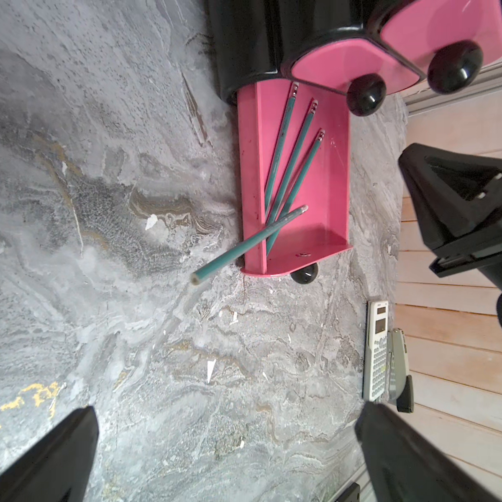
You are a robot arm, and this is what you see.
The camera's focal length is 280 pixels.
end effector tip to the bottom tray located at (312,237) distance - 0.268 m
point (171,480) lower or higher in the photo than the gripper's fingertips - lower
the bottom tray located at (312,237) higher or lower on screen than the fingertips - higher
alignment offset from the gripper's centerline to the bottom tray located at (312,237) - right by 0.100 m; down by 0.045 m
